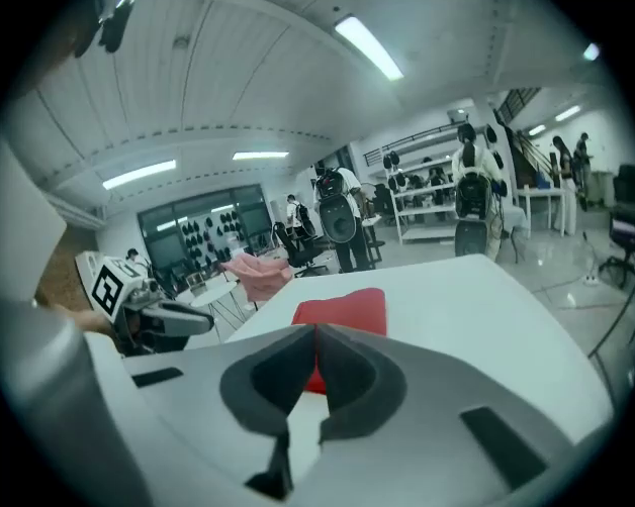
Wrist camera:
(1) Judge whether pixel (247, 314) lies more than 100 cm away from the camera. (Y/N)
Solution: Y
